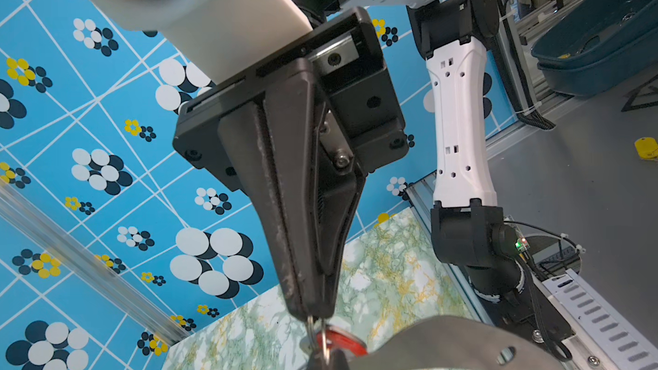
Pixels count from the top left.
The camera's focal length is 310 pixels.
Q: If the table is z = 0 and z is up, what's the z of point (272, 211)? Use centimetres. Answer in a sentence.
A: Its height is 37.3 centimetres.
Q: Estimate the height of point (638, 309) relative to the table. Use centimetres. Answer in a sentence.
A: Its height is 0.0 centimetres.
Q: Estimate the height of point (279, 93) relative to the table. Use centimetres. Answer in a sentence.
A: It's 39.7 centimetres up.
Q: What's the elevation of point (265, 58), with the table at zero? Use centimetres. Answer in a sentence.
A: It's 40.8 centimetres up.
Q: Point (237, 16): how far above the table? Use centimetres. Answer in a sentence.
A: Its height is 42.5 centimetres.
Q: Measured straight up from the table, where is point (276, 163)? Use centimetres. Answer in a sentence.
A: Its height is 38.2 centimetres.
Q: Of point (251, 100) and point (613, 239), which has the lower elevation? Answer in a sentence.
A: Point (613, 239) is lower.
